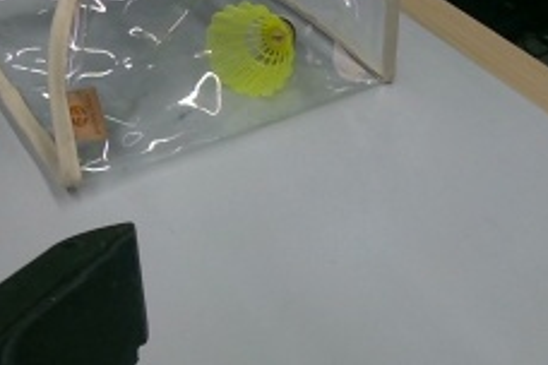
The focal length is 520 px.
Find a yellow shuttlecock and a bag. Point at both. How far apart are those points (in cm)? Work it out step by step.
Yellow shuttlecock: at (253, 37), depth ≈ 36.2 cm
Bag: at (157, 37), depth ≈ 39.8 cm
Gap across the image ≈ 8.1 cm
Depth gap = 39.8 − 36.2 = 3.6 cm
Total distance = √(gap across the image² + depth gap²) = √(8.1² + 3.6²) = 8.9 cm
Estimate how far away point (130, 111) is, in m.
0.345
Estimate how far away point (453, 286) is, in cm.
29.3
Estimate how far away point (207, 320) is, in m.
0.258
